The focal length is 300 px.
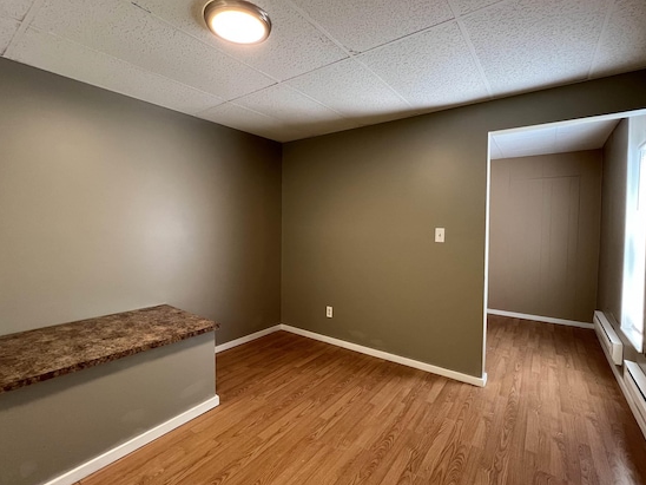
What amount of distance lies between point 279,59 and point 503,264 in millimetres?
4375

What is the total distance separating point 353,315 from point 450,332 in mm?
1040

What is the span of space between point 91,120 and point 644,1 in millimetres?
3374

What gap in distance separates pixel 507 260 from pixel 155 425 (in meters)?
4.76

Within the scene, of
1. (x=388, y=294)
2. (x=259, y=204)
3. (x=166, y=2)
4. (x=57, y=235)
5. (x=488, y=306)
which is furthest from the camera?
(x=488, y=306)

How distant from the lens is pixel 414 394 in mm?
2454

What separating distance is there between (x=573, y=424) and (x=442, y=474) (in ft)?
3.72

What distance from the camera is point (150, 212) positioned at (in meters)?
2.71

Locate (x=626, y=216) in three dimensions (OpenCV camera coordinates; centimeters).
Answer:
(283, -24, 267)

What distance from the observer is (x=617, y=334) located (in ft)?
9.11

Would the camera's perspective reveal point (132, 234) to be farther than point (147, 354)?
Yes

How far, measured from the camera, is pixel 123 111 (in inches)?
98.3

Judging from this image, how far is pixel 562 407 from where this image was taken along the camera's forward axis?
2.22 metres

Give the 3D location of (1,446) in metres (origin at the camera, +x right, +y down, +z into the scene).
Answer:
(-1.48, 0.94, 1.48)

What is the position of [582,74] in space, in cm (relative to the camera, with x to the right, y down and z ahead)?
(175, -112, 191)

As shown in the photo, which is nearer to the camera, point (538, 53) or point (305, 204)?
point (538, 53)

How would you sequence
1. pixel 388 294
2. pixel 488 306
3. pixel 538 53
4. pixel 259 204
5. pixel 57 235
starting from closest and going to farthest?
pixel 538 53 < pixel 57 235 < pixel 388 294 < pixel 259 204 < pixel 488 306

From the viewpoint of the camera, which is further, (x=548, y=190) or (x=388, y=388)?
(x=548, y=190)

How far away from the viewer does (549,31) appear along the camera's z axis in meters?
1.47

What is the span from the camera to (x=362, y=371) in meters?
2.86

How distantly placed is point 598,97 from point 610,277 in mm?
2348

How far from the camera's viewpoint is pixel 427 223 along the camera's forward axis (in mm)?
2765

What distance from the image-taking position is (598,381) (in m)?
2.56
